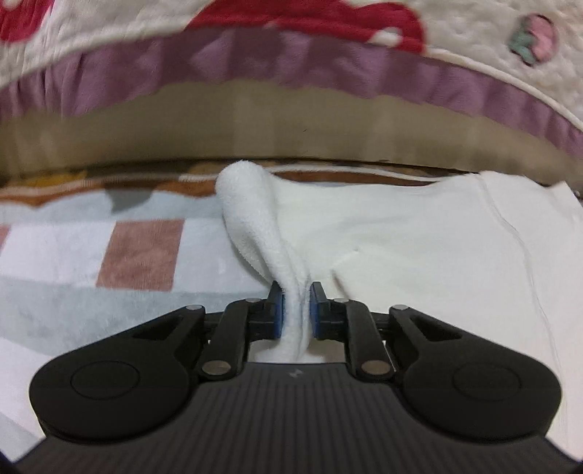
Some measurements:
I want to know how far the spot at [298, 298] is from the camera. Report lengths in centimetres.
Somewhere near 12.9cm.
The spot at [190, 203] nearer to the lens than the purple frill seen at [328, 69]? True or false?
false
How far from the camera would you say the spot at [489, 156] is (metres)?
Around 0.257m.
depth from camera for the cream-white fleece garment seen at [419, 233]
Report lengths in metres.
It's 0.192m away.
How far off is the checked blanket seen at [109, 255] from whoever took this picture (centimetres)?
18.0cm, roughly.
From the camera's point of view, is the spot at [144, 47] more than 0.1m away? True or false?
true
